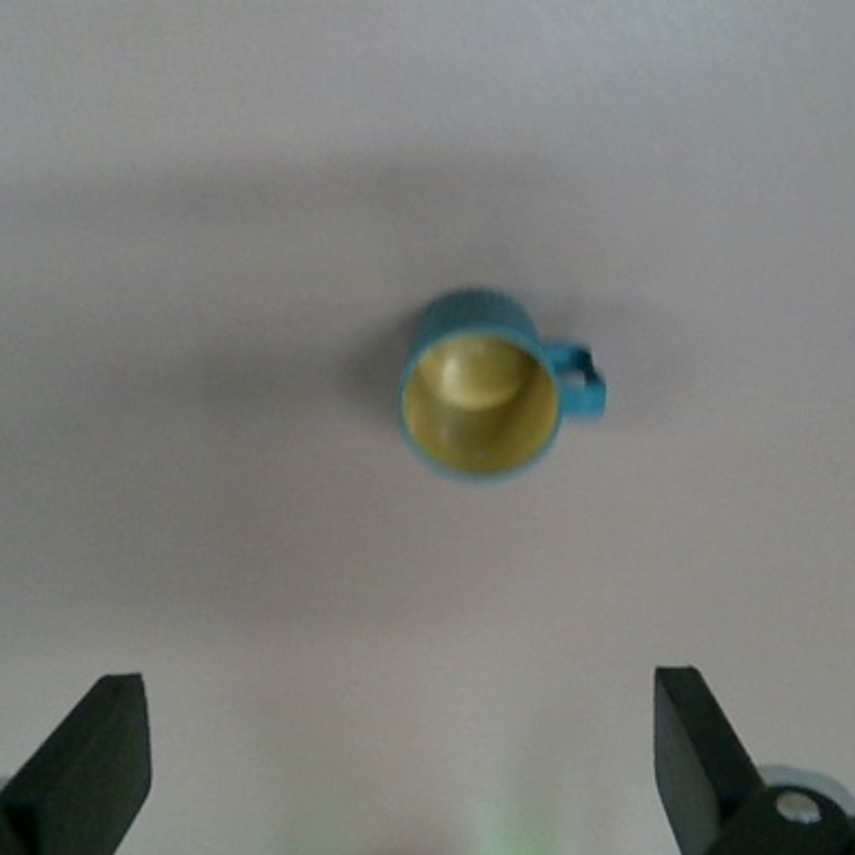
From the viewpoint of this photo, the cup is 52cm away.
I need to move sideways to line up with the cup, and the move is 3cm to the right.
